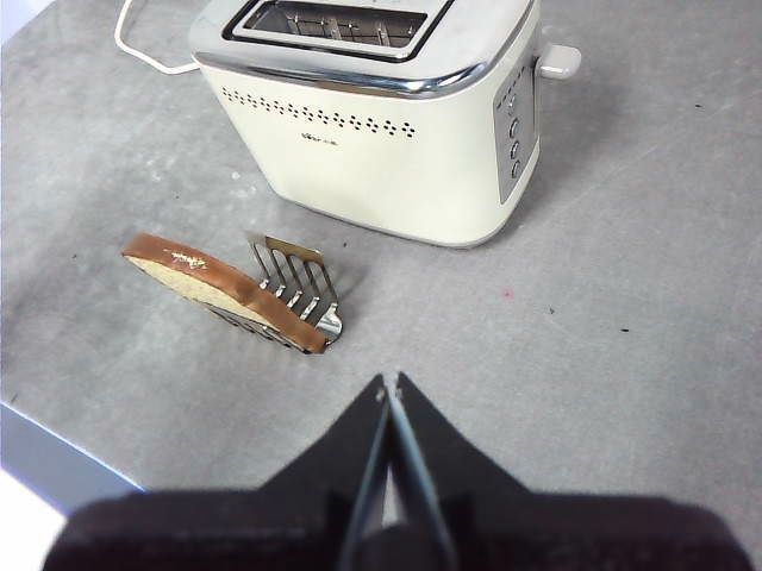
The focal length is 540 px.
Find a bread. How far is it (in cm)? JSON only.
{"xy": [203, 278], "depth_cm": 33.2}
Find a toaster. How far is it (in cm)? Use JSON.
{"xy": [385, 113], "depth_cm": 34.9}
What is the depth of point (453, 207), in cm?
41.5
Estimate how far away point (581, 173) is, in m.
0.492
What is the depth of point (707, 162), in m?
0.467
